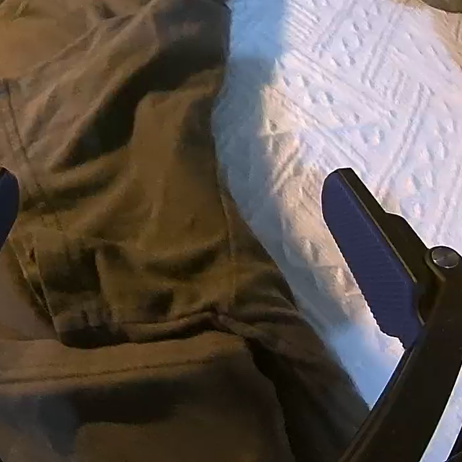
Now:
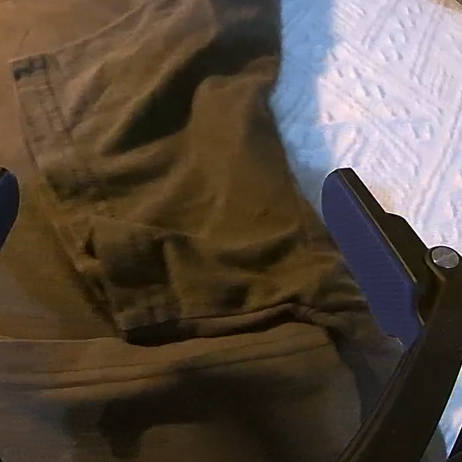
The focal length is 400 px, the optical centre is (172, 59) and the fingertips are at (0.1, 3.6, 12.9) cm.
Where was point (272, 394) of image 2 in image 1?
[195, 399]
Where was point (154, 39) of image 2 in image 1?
[102, 59]
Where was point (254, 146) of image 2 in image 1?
[187, 159]
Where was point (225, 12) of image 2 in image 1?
[167, 29]
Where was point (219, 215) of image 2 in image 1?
[153, 226]
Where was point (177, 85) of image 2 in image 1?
[118, 103]
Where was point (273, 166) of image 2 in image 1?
[203, 178]
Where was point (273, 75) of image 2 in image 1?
[215, 87]
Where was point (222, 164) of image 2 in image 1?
[159, 176]
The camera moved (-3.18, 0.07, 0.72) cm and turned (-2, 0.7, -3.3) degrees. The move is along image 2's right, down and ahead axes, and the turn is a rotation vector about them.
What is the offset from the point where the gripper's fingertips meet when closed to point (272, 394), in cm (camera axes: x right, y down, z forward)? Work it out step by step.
Match in image 1: (195, 399)
Lens distortion: too large to triangulate
Estimated depth ≈ 8.7 cm
Right of the camera ≈ 3.1 cm
Down from the camera ≈ 10.2 cm
Offset = (right, down, depth) - fingertips = (3.1, 10.2, 8.7) - (0.1, 3.6, 12.9) = (3.0, 6.6, -4.2) cm
Between the fingers? no
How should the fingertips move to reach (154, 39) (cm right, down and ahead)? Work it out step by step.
Match in image 1: (102, 59)
Lens distortion: small
With the camera's turn undone = (102, 59) rotated by (2, -0.7, 3.3) degrees = (97, 41)
Shift in x = 97 - 154 = -57 px
Pixels from centre = 97 - 172 = -75 px
Depth = (focal length × move right - pixels from centre × move ahead) / shift = (400 × (-3.18) - (-75) × 0.72) / (-57) = (-1272 - (-54)) / (-57) = -1218 / (-57) = 21.4 cm
Right of the camera = (x - centre x) × depth / focal length = (154 - 172) × 21.4 / 400 = -1.0 cm
Down from the camera = (y - centre y) × depth / focal length = (39 - 59) × 21.4 / 400 = -1.1 cm
Offset = (right, down, depth) - fingertips = (-1.0, -1.1, 21.4) - (0.1, 3.6, 12.9) = (-1.1, -4.7, 8.5) cm
Between the fingers? no
